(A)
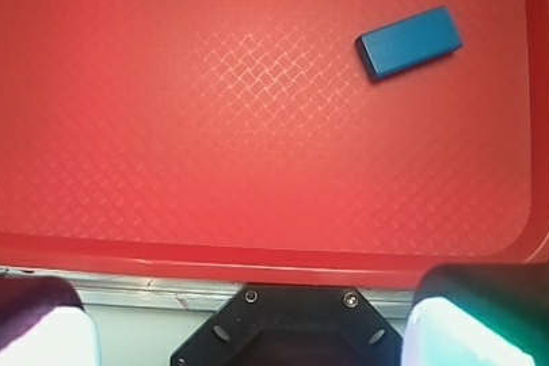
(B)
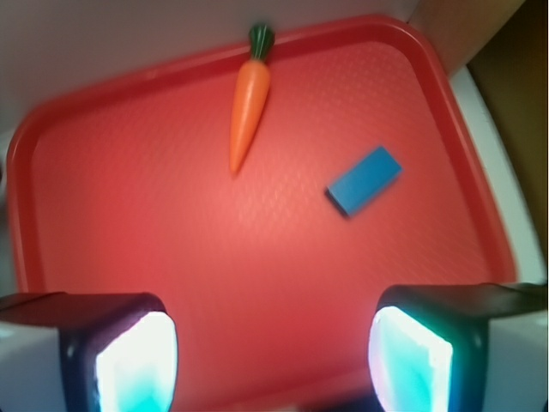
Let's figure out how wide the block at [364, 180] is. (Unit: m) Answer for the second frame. 0.032 metres
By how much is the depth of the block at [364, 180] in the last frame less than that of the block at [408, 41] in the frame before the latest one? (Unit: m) 0.055 metres
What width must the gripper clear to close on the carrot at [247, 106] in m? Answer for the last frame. 0.029 metres
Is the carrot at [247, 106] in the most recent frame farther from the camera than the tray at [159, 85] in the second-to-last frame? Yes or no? no
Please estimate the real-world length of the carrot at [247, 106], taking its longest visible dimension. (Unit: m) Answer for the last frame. 0.142 metres
